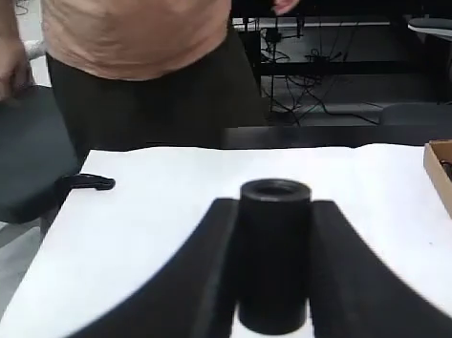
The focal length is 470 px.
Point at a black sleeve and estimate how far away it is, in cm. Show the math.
Position in the image: (273, 253)
Edge pixels: (274, 179), (274, 334)
Size in the image = 334 − 179 = 155 px
Real size ≈ 3.6 cm
Distance = focal length × real size / size in the image = 470 × 3.6 / 155 = 10.9 cm
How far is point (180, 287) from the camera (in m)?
0.076
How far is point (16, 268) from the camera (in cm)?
145.4
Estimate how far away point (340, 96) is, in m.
2.295
